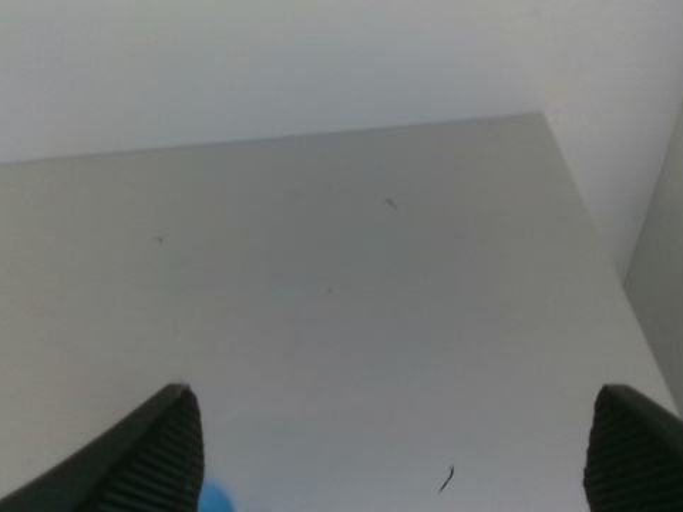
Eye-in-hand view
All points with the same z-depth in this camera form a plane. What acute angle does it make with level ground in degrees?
~43 degrees
